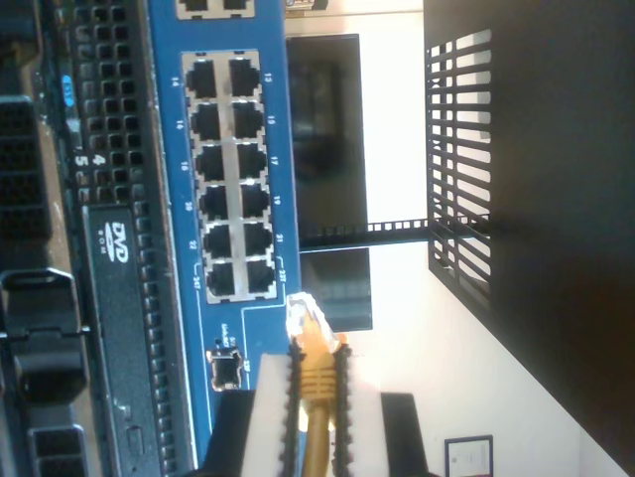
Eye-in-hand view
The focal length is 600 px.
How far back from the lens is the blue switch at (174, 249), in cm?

about 21.3 cm

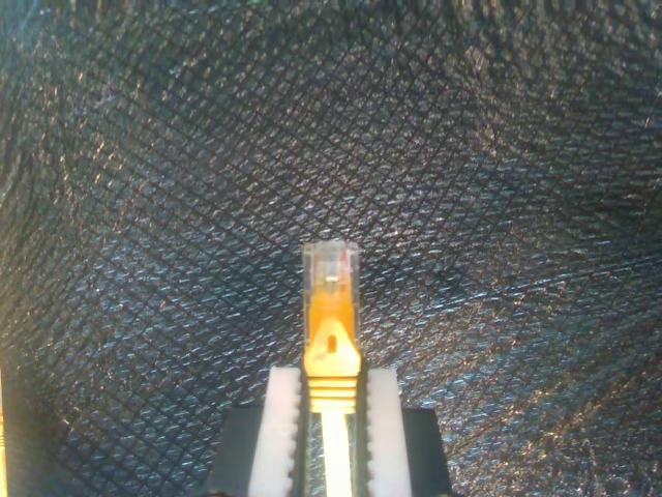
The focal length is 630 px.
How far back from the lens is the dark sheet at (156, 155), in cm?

about 39.2 cm

